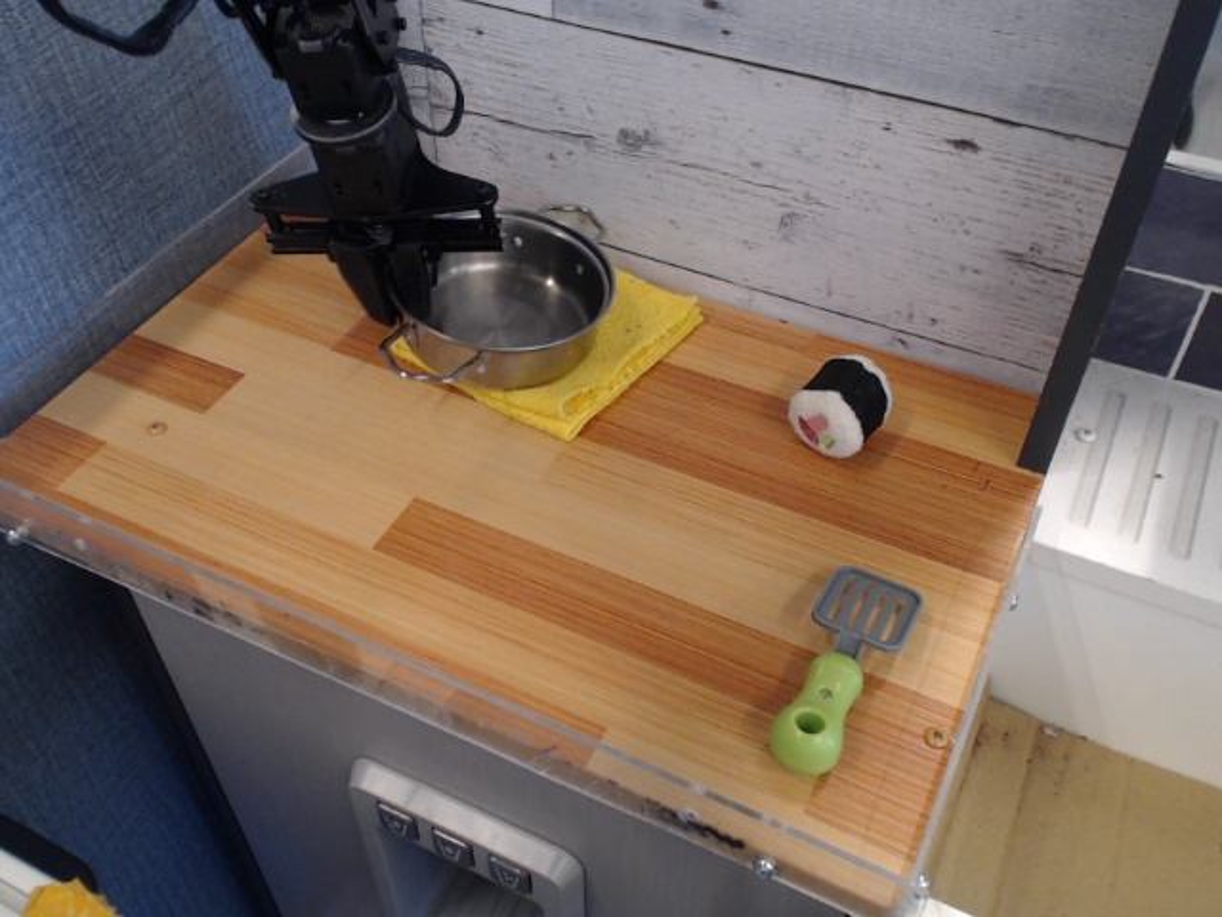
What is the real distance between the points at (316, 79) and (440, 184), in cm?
7.3
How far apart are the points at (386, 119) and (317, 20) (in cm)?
4.1
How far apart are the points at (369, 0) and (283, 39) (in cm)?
3.5
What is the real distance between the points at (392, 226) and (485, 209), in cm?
4.4
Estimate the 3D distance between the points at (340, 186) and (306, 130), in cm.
3.1
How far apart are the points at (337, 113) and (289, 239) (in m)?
0.081
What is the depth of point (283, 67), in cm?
41.6
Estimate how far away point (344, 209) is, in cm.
47.0
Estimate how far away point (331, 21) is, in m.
0.414
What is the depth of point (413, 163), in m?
0.487
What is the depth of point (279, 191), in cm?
48.3
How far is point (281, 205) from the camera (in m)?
0.478
